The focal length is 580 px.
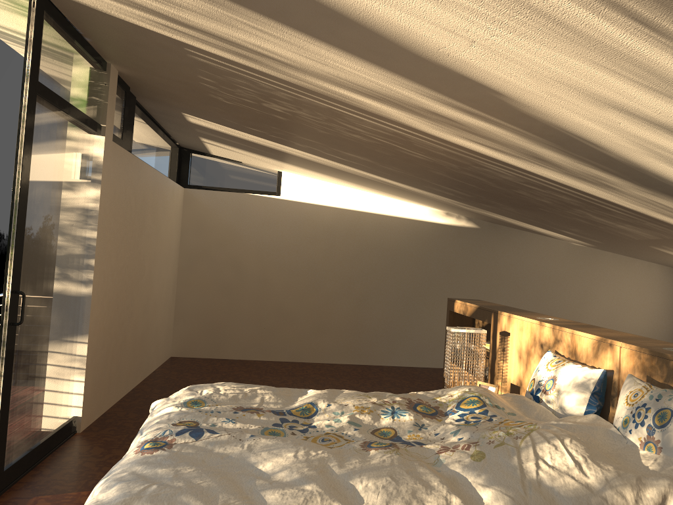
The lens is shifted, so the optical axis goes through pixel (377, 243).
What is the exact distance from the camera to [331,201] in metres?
7.10

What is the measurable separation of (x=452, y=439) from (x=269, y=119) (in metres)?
3.07

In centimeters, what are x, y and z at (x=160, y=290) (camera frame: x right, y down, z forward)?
(-223, 48, 597)

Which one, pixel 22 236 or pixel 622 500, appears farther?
pixel 22 236

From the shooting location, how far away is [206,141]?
6.17 meters

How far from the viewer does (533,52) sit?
2325 millimetres

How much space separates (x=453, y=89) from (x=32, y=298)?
244 cm

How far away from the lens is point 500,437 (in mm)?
2043

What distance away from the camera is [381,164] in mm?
5271

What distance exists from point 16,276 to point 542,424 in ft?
8.27

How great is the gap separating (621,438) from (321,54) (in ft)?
7.06

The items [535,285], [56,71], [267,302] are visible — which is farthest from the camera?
[535,285]

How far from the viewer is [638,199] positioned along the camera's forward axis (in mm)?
4385

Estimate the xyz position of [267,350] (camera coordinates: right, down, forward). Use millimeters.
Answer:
(-1316, 1278, 6942)

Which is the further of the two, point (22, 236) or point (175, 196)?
point (175, 196)

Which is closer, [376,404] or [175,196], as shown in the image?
[376,404]

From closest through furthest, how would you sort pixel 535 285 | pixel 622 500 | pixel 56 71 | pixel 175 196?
1. pixel 622 500
2. pixel 56 71
3. pixel 175 196
4. pixel 535 285

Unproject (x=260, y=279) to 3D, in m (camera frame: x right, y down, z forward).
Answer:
(-1.40, 0.42, 6.95)

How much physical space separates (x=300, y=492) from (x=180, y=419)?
844mm

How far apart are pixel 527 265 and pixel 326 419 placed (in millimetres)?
5453

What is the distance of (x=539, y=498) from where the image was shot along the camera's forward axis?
1.67 meters

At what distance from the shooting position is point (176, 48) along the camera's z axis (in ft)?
10.8

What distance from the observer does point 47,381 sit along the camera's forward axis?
131 inches
